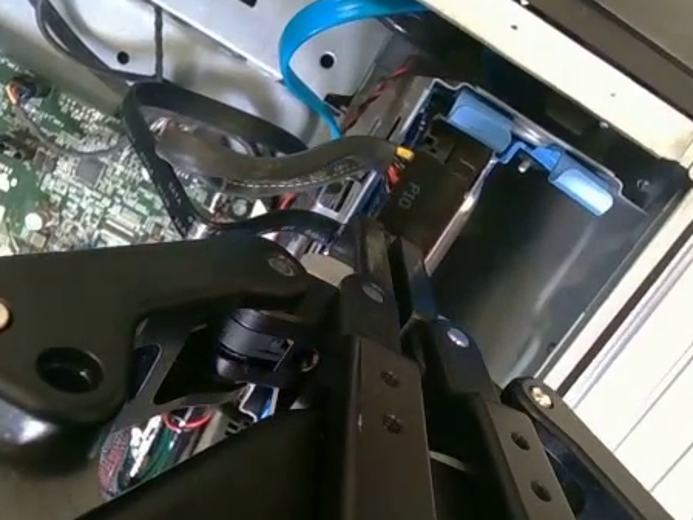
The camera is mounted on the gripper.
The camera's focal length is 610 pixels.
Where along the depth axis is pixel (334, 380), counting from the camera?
88 millimetres
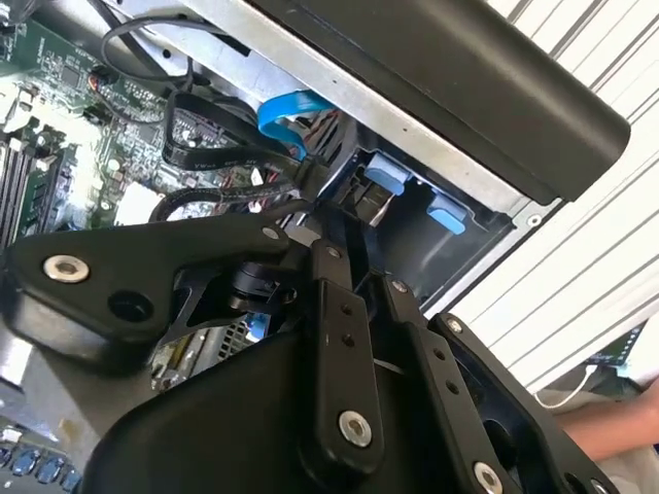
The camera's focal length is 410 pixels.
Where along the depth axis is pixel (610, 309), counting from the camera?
392 millimetres
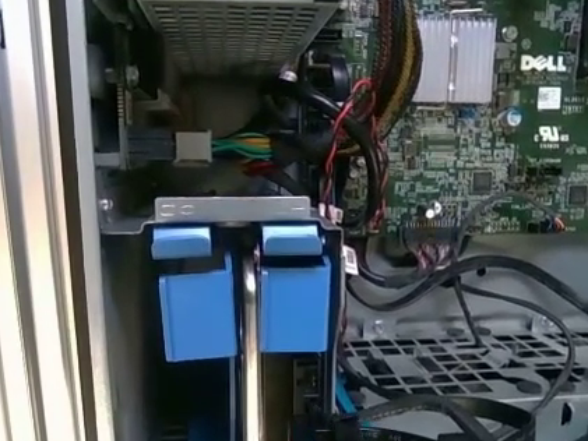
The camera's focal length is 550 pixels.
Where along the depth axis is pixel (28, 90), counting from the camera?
296 millimetres
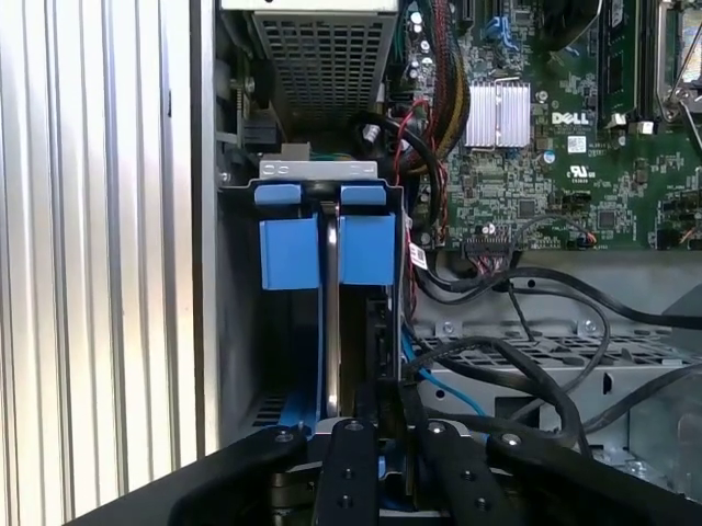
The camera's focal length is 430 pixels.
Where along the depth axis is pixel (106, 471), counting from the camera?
322 millimetres
